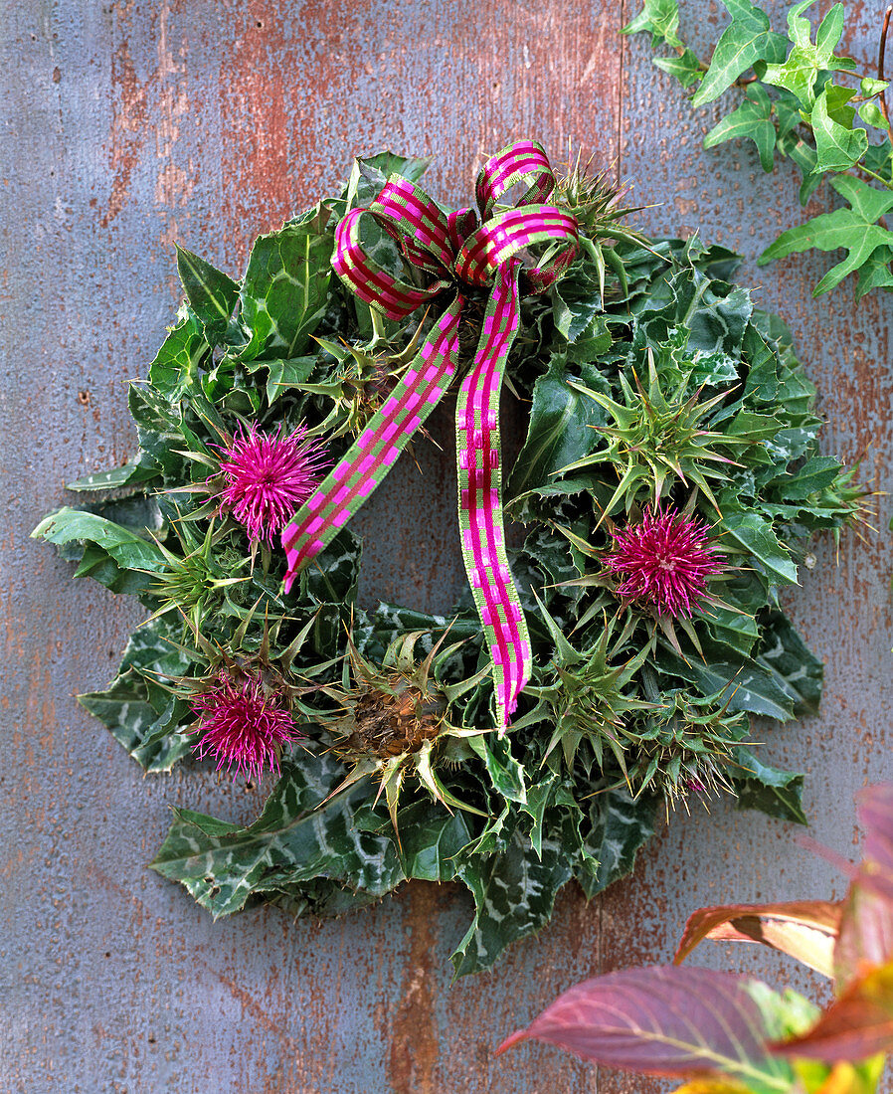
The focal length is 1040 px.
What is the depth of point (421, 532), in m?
0.576
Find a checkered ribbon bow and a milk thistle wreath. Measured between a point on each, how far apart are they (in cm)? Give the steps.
Checkered ribbon bow: pixel (436, 369), depth ≈ 51.0 cm
Milk thistle wreath: pixel (540, 621), depth ≈ 52.9 cm
Gap across the image ≈ 13.5 cm
Depth gap = 52.9 − 51.0 = 1.9 cm
Total distance = √(gap across the image² + depth gap²) = √(13.5² + 1.9²) = 13.6 cm
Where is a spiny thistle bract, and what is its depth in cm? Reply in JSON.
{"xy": [663, 439], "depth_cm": 49.2}
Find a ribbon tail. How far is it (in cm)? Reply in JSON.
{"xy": [489, 499], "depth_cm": 50.7}
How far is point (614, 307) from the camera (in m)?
0.537
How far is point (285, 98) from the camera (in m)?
0.583
